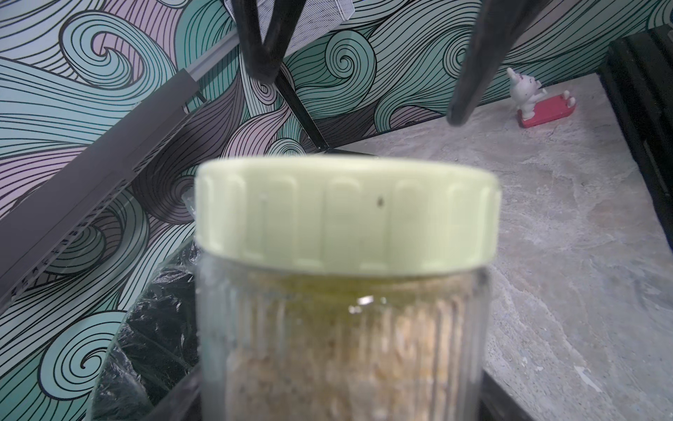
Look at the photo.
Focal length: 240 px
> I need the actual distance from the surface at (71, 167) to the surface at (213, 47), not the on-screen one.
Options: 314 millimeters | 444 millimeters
444 millimeters
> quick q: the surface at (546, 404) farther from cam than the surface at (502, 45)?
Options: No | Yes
Yes
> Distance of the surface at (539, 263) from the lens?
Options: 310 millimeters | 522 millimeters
310 millimeters
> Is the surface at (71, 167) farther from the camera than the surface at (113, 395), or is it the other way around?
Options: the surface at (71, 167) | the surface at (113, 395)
the surface at (71, 167)
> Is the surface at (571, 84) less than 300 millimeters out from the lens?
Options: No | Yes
No
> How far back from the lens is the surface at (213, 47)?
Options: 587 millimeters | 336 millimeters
587 millimeters
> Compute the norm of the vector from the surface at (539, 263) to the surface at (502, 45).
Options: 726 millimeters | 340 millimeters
340 millimeters
